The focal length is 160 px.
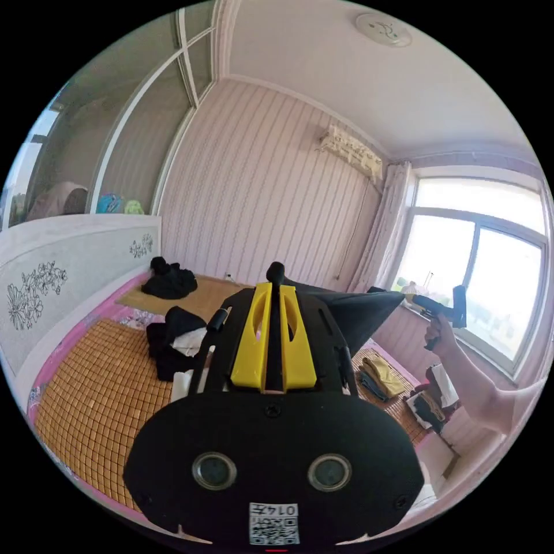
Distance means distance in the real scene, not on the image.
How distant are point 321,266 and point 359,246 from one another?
2.351 feet

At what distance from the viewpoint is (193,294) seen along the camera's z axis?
1.31 m

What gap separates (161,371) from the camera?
0.54 m

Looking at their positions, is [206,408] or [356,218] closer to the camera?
[206,408]

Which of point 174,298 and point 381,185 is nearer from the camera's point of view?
point 174,298

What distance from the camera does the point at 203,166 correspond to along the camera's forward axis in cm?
139.9

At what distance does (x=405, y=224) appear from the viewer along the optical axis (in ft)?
6.24

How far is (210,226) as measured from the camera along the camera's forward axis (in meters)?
1.65

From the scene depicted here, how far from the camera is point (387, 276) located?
2.00 meters

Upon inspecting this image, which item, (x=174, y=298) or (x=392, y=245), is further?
(x=392, y=245)

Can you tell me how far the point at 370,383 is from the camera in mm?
797

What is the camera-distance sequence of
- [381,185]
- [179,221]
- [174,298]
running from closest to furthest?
[174,298], [179,221], [381,185]

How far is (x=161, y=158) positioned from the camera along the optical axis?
3.760 ft

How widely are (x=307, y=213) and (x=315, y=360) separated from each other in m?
2.04

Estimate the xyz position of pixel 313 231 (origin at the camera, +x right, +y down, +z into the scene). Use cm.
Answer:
(41.8, -63.9, 197.2)

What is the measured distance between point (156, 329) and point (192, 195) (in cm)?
146.1

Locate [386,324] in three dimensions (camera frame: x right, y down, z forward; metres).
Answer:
(1.380, 0.536, 1.794)

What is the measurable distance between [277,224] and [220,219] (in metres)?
0.65

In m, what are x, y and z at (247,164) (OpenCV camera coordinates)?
(-0.366, -1.321, 1.519)

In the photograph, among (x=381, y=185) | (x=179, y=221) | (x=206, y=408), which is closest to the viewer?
(x=206, y=408)

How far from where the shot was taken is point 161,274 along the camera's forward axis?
1.22 meters

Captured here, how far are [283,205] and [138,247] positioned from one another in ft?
5.16

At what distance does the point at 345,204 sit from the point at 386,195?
2.623 ft
